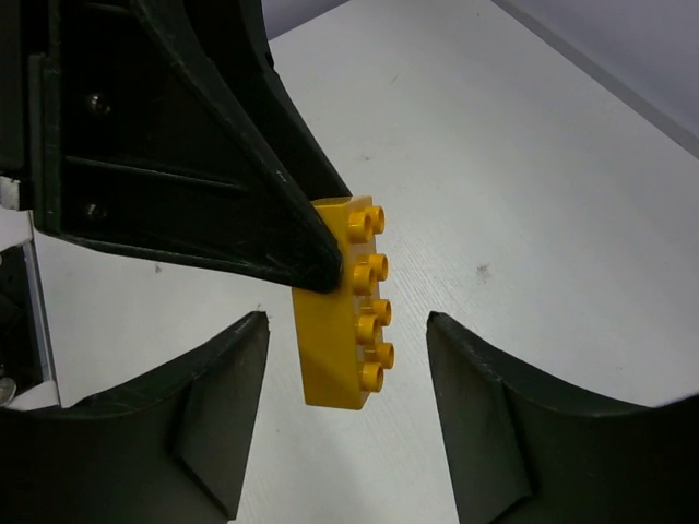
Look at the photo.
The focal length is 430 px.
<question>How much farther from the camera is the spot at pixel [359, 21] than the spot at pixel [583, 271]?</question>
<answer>~224 millimetres</answer>
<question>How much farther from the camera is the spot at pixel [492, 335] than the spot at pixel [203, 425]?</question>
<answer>~307 millimetres</answer>
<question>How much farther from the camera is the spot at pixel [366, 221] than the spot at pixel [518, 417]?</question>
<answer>~58 millimetres</answer>
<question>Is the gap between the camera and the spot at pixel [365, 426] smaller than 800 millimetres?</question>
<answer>yes</answer>
